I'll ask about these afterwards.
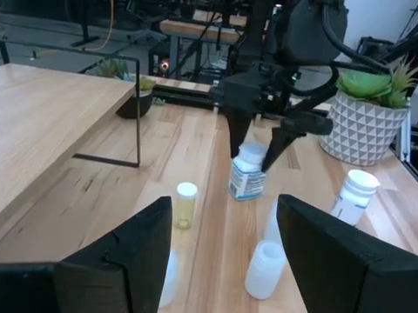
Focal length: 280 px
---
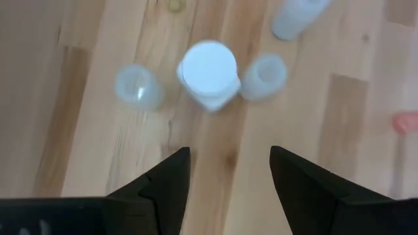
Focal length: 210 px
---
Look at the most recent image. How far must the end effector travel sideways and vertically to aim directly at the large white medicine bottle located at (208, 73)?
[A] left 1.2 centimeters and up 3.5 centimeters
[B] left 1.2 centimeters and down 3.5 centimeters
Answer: [A] left 1.2 centimeters and up 3.5 centimeters
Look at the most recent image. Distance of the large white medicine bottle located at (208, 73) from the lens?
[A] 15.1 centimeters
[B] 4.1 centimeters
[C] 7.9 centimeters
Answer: [A] 15.1 centimeters
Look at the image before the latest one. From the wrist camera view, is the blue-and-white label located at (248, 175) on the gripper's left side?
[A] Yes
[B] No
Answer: [B] No
